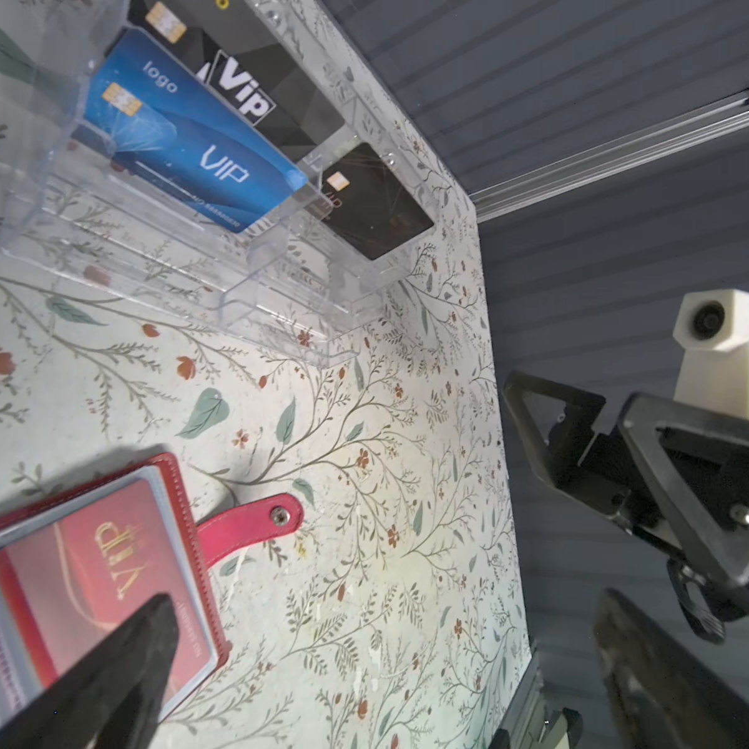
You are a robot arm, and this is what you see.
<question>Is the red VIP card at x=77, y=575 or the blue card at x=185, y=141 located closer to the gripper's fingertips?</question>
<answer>The red VIP card</answer>
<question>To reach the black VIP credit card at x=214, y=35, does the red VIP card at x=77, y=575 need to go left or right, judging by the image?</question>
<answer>Right</answer>
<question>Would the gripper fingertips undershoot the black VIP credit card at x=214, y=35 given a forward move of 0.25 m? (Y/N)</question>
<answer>N</answer>
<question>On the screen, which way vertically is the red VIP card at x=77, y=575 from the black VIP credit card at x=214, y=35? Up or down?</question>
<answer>Down</answer>
